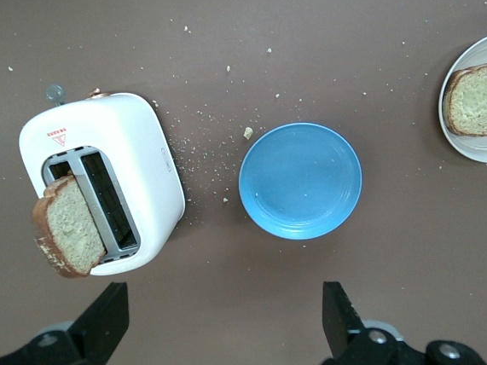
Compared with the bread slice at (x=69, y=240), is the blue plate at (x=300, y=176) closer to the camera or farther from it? farther
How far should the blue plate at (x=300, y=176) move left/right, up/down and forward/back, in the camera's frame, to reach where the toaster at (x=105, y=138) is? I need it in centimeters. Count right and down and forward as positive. -25.2, -5.1, -16.8
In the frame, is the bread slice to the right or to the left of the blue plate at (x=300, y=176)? left
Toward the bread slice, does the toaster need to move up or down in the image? down
